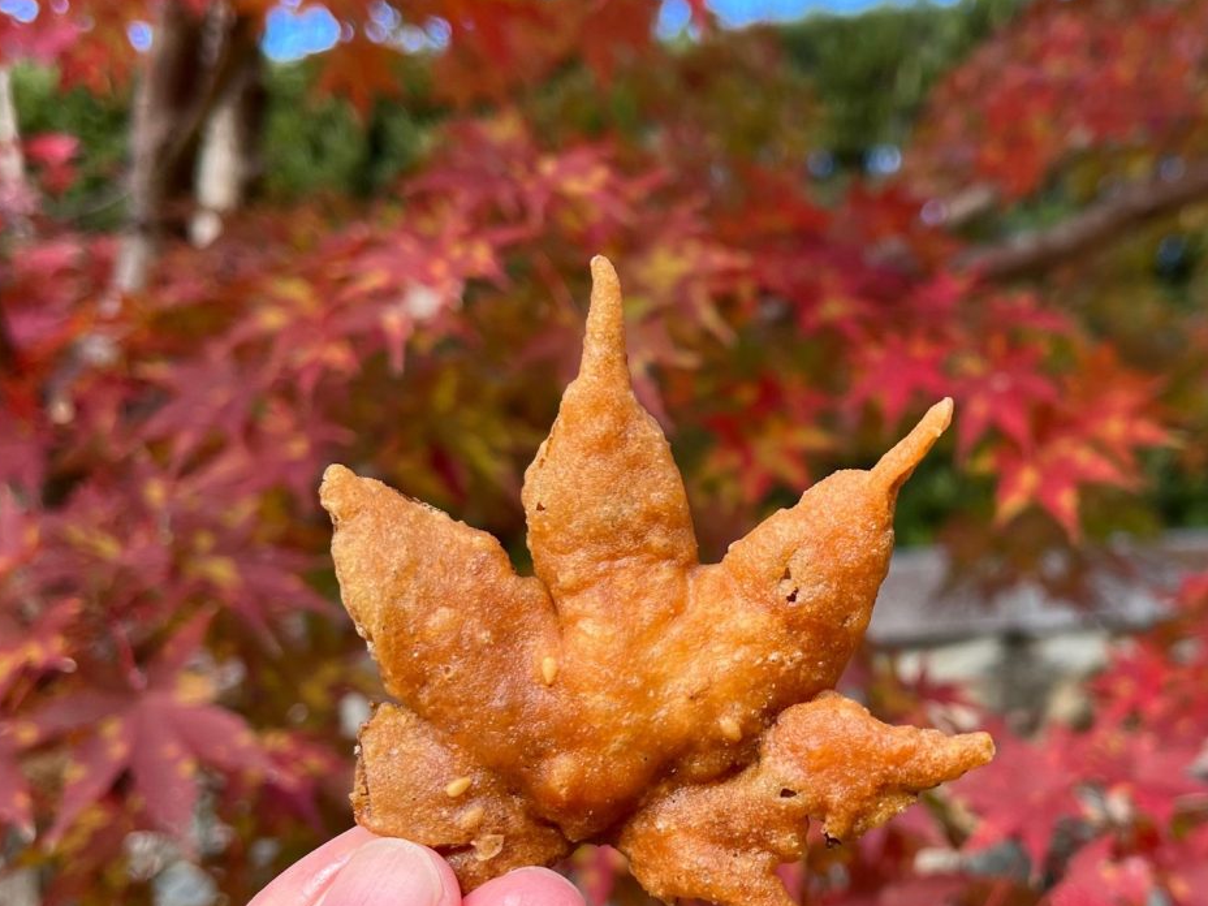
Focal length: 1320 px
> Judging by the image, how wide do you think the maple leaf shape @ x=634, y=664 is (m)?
Something like 0.074 m.
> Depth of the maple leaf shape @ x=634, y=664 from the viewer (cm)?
It's roughly 14.5 cm from the lens.
